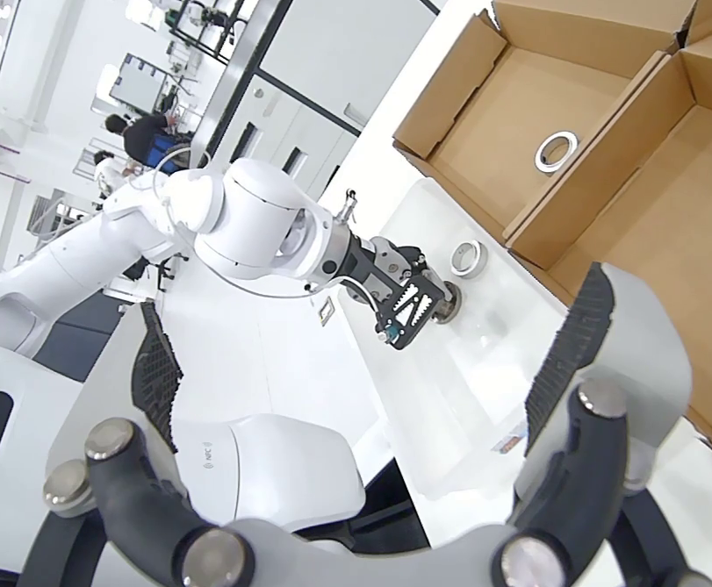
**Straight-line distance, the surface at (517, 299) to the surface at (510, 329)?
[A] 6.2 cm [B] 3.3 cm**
B

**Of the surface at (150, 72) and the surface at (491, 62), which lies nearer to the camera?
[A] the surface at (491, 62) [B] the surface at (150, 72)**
A

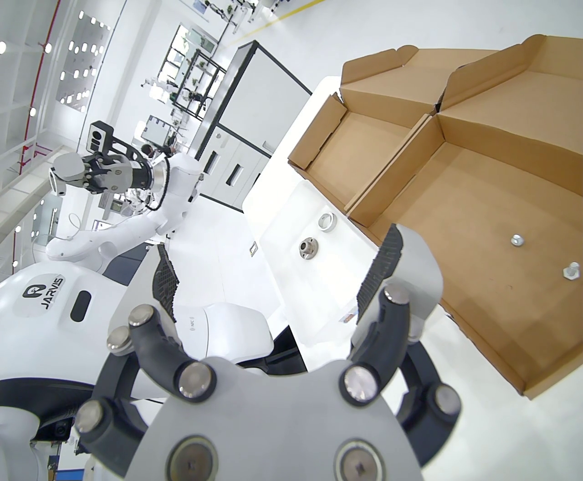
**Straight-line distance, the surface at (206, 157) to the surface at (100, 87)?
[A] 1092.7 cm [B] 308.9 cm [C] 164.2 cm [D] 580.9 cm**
D

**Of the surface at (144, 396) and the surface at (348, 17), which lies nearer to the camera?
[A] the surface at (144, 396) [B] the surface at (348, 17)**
A

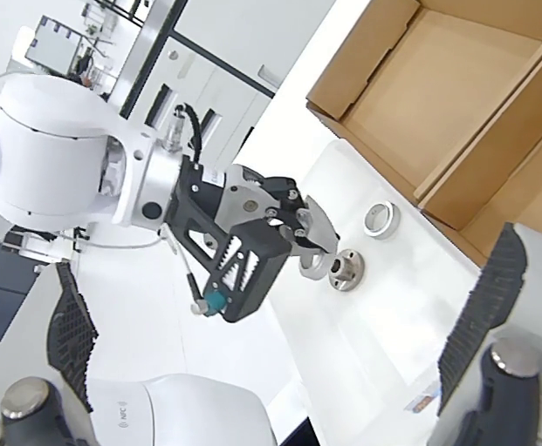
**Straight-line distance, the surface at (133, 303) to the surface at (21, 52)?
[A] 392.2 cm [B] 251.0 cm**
A

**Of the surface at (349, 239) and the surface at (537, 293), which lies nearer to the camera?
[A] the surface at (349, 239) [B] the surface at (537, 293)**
B

